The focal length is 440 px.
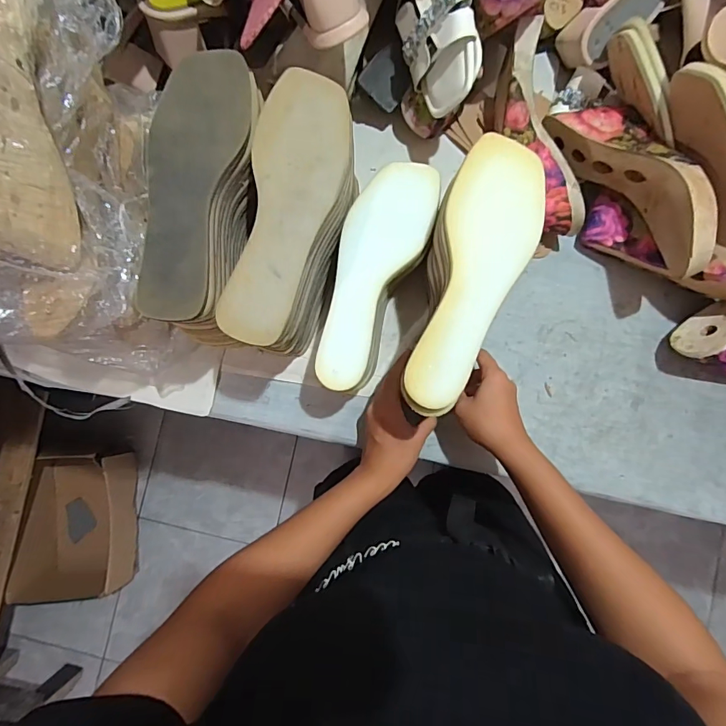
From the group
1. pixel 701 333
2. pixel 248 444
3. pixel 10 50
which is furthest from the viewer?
pixel 248 444

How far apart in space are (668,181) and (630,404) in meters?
0.244

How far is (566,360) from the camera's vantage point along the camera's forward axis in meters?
0.531

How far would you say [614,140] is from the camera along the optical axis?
0.460 m

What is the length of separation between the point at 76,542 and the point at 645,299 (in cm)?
155.0

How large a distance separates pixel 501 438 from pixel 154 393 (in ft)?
1.336

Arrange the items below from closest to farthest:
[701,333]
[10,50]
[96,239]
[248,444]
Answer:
[10,50]
[96,239]
[701,333]
[248,444]

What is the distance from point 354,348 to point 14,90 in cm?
31.8

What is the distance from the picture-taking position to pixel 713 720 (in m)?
0.252

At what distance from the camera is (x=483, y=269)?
37.2 cm

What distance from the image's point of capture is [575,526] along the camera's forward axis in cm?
37.0

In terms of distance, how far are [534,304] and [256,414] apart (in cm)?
36.6

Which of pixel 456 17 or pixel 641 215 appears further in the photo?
pixel 641 215

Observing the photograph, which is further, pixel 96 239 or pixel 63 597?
pixel 63 597

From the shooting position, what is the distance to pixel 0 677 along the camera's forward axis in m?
1.279

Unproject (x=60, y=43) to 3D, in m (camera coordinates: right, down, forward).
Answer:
(-0.225, -0.237, 0.326)

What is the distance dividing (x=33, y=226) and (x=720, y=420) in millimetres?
723

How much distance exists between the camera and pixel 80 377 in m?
0.543

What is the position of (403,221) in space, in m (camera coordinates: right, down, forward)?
(0.041, -0.141, 0.438)

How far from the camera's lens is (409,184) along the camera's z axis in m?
0.442

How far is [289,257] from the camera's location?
1.227 feet

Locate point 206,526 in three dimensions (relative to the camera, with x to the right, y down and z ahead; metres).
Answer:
(-0.459, 0.481, 1.293)

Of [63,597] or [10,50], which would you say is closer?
[10,50]
